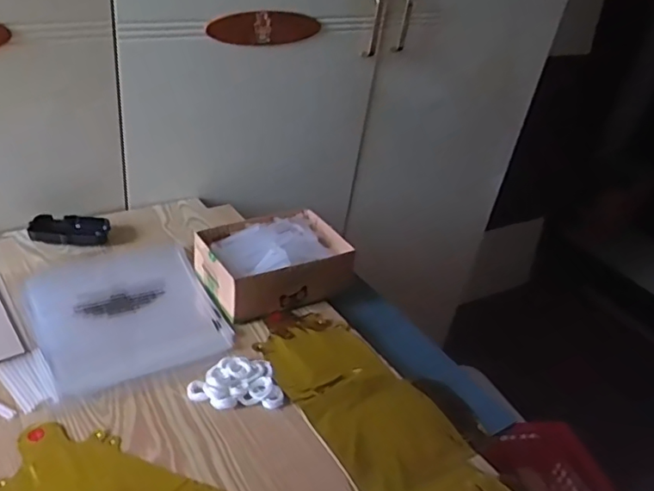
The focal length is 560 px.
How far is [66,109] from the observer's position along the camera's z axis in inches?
32.08

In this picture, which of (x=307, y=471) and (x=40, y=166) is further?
(x=40, y=166)

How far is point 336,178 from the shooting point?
1.202 metres

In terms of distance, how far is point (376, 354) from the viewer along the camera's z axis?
72.4 cm

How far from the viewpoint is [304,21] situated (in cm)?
93.9

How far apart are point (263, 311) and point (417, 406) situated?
222 mm

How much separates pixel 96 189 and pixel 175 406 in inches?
17.25

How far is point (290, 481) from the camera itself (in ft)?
1.784

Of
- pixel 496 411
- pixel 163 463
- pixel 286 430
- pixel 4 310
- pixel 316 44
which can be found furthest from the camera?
pixel 316 44

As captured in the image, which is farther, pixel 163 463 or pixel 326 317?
pixel 326 317

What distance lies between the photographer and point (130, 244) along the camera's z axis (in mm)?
840

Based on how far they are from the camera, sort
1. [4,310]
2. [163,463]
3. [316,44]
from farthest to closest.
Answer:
[316,44], [4,310], [163,463]

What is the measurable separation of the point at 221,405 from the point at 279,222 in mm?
293

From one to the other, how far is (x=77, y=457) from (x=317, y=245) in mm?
420

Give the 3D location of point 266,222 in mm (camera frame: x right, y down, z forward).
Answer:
(-88, -32, 807)

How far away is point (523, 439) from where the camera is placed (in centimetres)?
110.7

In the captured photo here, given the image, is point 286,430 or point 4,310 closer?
point 286,430

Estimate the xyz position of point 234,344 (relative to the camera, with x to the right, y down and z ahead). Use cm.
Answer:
(-11.6, 12.2, 69.0)

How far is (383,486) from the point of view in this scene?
559 mm

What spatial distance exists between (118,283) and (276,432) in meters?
0.312

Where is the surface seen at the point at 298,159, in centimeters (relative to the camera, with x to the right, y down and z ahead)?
(-6.3, -18.1, 120.2)

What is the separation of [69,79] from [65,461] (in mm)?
544

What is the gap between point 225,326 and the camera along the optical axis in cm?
70.7
